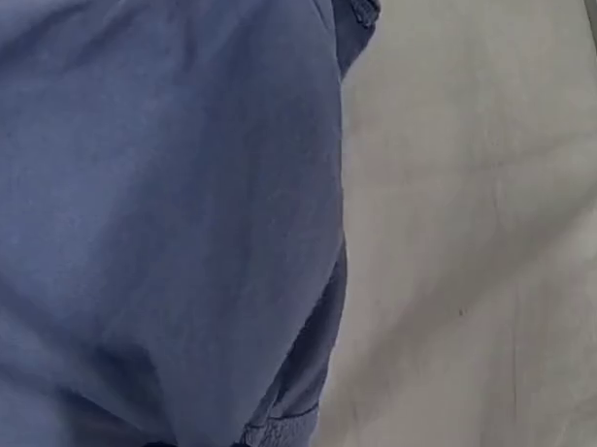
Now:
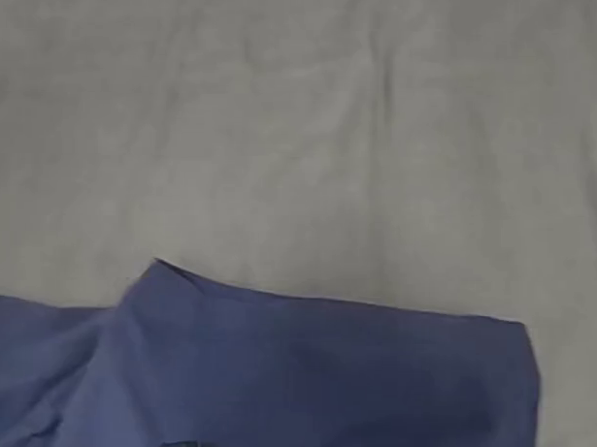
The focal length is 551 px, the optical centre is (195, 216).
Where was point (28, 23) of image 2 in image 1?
out of view
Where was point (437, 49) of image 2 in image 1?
out of view
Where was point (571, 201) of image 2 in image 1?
out of view
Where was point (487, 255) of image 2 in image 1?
out of view
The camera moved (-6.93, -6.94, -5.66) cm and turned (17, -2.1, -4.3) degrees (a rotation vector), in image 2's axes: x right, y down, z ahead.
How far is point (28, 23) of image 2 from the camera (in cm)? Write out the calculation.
Match in image 1: out of view, so can't triangulate
Estimated depth ~ 39.2 cm
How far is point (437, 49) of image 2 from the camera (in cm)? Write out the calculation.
Match in image 1: out of view, so can't triangulate
Estimated depth ~ 35.3 cm
